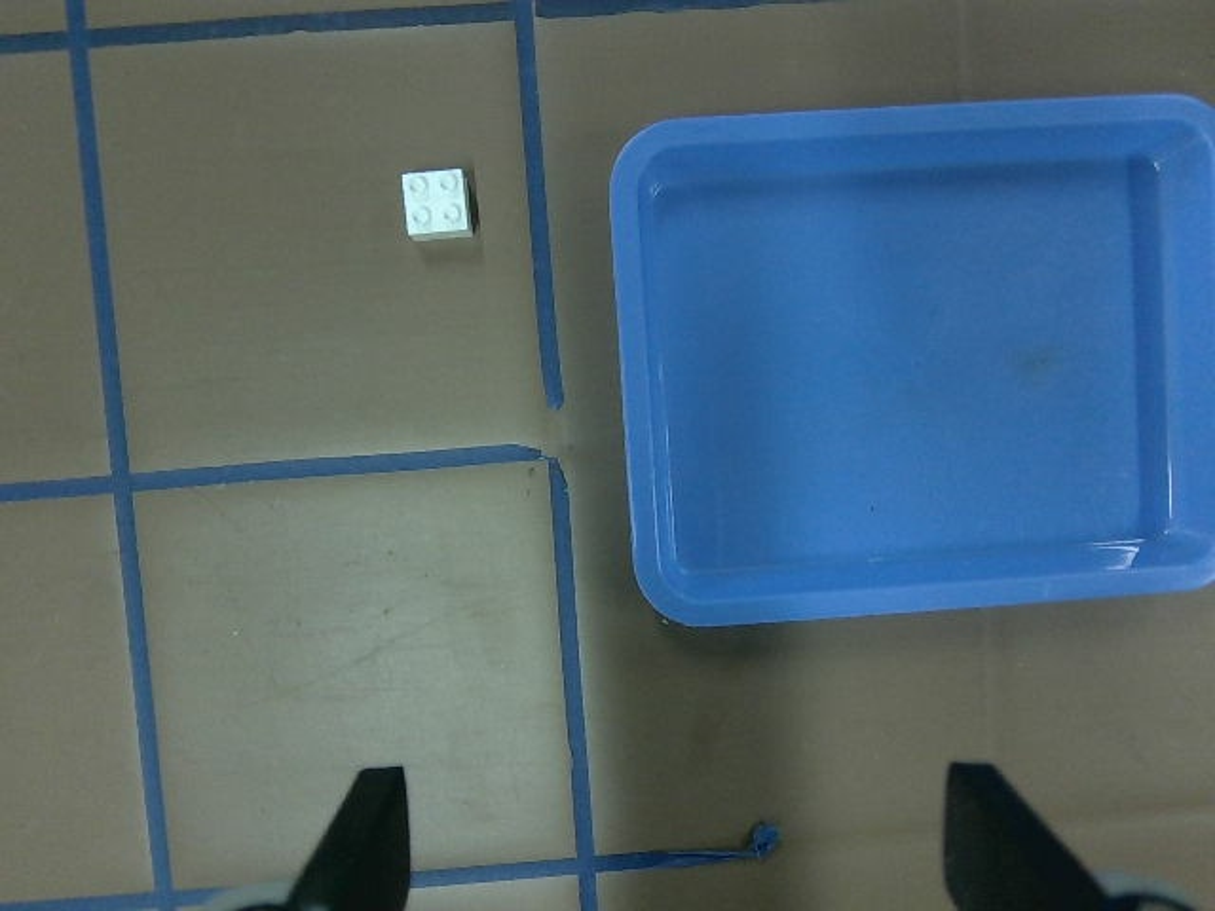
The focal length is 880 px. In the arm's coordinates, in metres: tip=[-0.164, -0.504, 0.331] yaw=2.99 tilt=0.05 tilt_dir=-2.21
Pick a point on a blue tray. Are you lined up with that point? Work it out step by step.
Blue tray: pixel (917, 331)
Spot straight below the gripper: (619, 525)
Error right in the image ≈ 0.169 m
Error up in the image ≈ 0.109 m
Image right, in the arm's axes = (cos(yaw), sin(yaw)) = (cos(2.99), sin(2.99)) = (-0.989, 0.151)
Image up, in the arm's axes = (-sin(yaw), cos(yaw)) = (-0.151, -0.989)
Move = error right × image right + error up × image up = 0.169 × (-0.989, 0.151) + 0.109 × (-0.151, -0.989) = (-0.184, -0.082) m
Target = tip + move = (-0.164, -0.504) + (-0.184, -0.082) = (-0.348, -0.586) m
Length of the move = √((-0.184)² + (-0.082)²) = 0.201 m
Lined up (within 0.02 m)? 0.201 ≥ 0.02, so no
